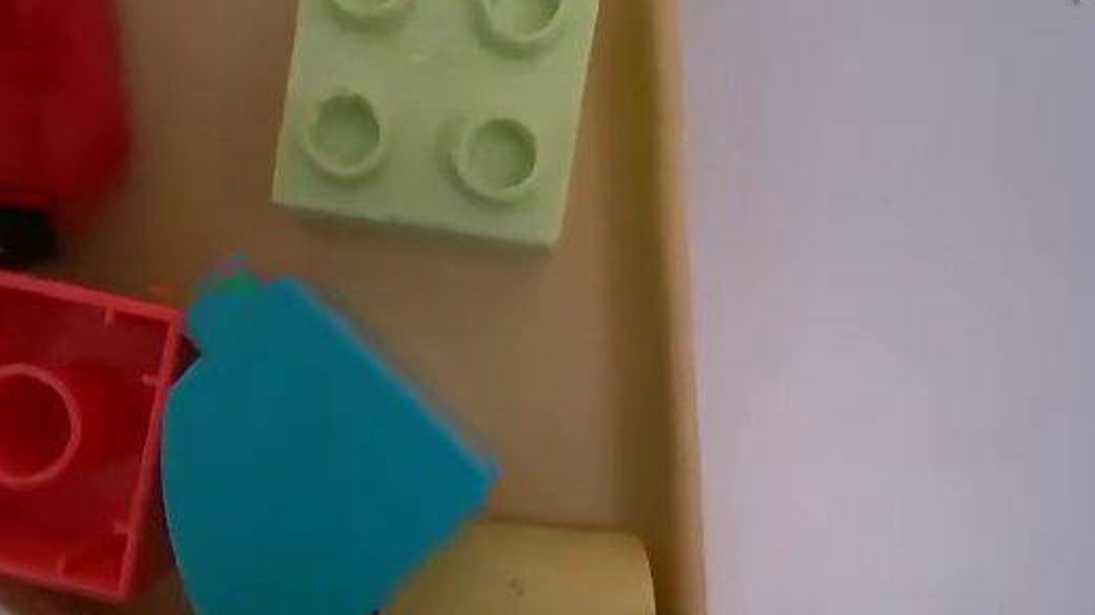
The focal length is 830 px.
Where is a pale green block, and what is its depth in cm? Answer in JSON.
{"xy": [432, 68], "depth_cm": 8.9}
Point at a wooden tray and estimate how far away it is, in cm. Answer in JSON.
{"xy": [554, 351], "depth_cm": 10.9}
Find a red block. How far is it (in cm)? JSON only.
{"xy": [13, 421], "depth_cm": 9.3}
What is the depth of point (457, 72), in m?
0.089
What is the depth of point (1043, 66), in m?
0.106
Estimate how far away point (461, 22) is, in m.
0.089
